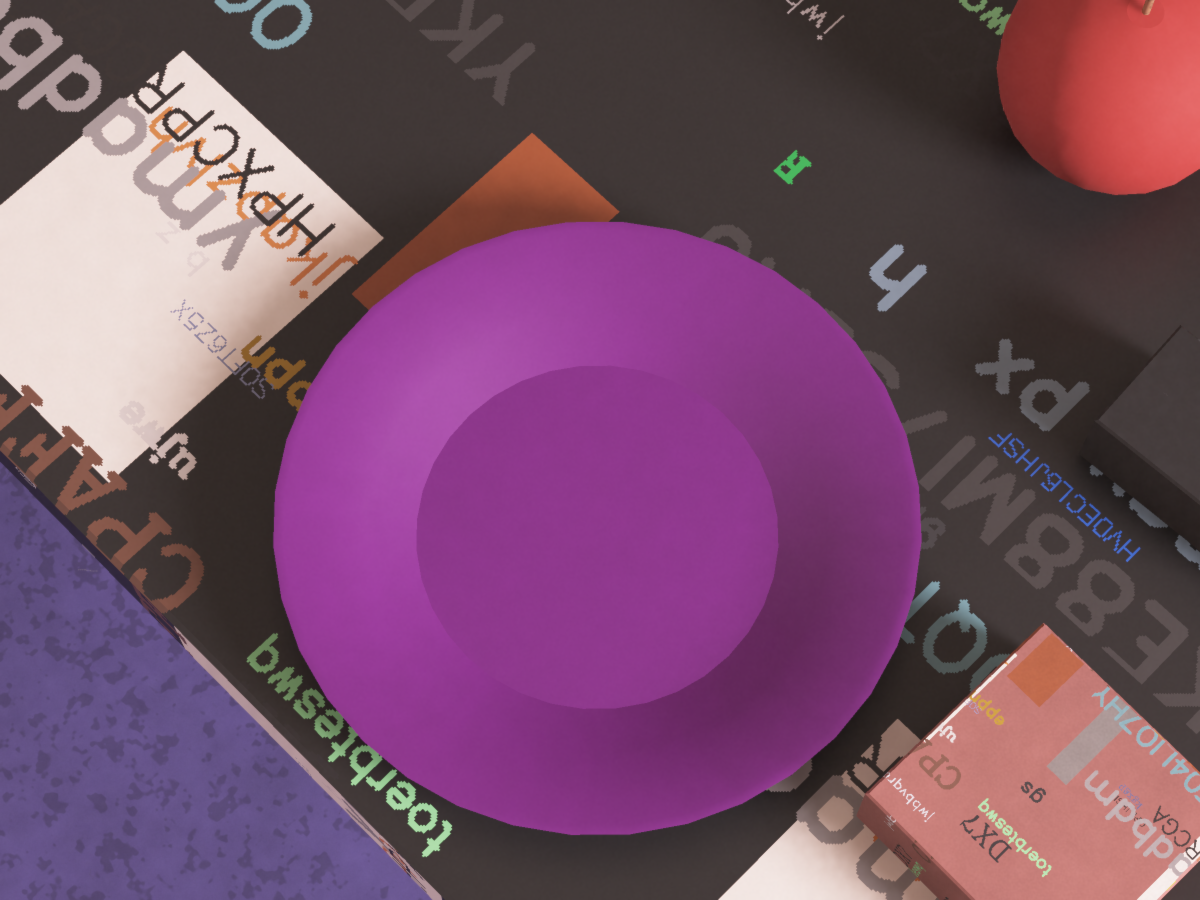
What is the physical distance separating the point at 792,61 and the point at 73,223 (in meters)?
0.240

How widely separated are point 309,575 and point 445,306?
9.7 cm

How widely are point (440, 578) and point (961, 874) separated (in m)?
0.182

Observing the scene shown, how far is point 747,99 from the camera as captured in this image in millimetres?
913

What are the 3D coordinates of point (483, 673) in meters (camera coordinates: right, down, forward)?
(-0.035, 0.067, 0.840)

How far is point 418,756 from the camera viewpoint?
81.7cm

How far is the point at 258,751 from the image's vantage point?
5.181ft

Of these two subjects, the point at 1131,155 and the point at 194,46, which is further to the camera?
the point at 194,46

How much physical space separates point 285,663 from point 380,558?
43 mm

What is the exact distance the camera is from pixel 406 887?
61.12 inches

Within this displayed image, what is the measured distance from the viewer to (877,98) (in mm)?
913

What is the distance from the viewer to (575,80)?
0.915 metres

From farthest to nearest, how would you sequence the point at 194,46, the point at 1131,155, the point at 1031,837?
the point at 194,46, the point at 1131,155, the point at 1031,837

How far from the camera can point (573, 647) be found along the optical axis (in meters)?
0.844

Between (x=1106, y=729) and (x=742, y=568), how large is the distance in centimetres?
12.1

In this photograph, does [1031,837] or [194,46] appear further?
[194,46]

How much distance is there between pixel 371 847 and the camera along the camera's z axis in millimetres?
1560

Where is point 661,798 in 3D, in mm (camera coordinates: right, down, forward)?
(18, 102, 814)

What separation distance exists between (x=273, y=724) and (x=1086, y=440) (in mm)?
263

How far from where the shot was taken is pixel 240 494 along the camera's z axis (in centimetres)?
86.5

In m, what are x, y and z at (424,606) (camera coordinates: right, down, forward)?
(-0.053, 0.048, 0.847)

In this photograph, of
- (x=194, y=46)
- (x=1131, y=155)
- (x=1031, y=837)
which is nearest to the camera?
(x=1031, y=837)
